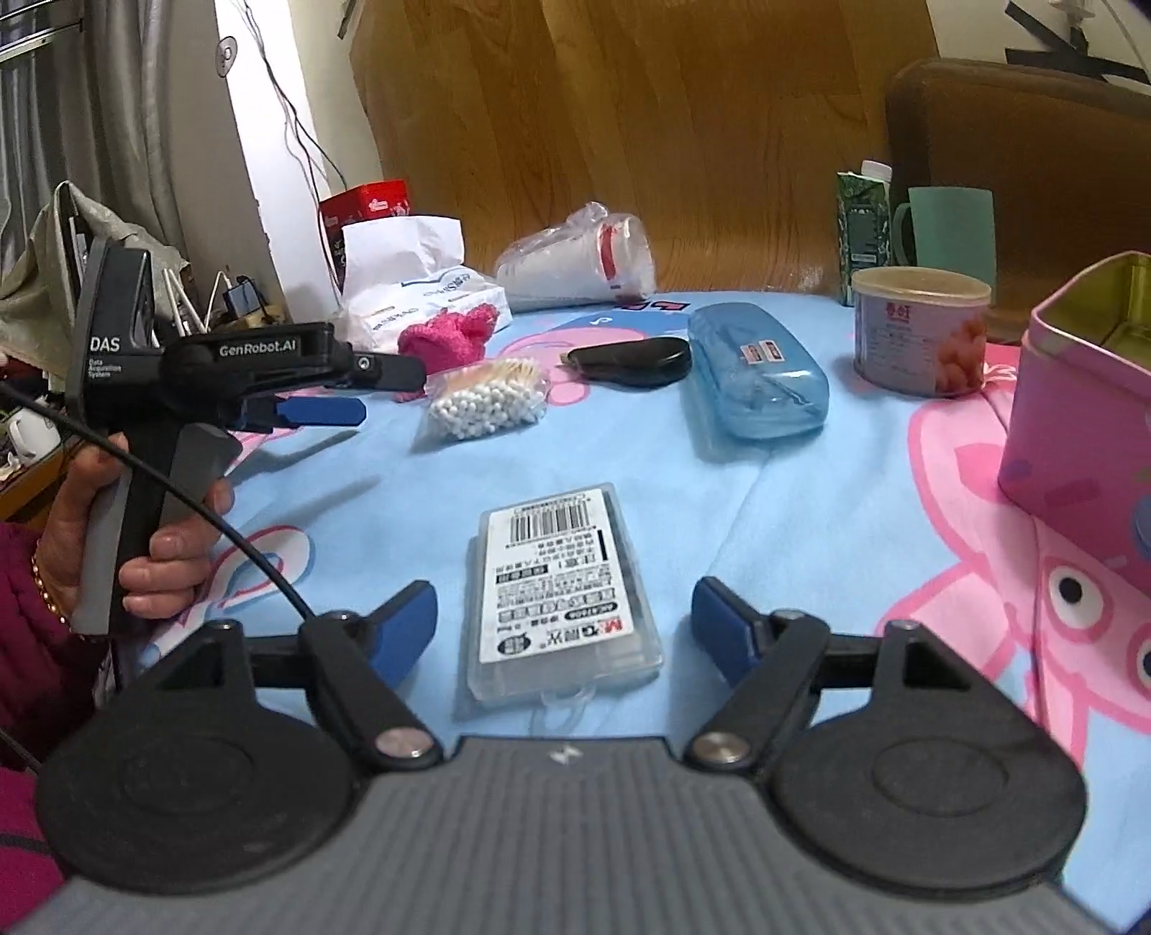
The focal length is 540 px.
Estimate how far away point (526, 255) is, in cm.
53.1
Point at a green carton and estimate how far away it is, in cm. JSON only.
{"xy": [860, 231], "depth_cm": 37.7}
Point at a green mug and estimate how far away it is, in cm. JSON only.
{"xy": [950, 231], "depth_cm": 32.1}
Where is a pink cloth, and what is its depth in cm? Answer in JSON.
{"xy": [450, 339], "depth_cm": 35.8}
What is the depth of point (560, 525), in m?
0.191
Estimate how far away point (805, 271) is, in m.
0.478
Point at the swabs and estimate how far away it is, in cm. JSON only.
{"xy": [490, 403], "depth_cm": 29.0}
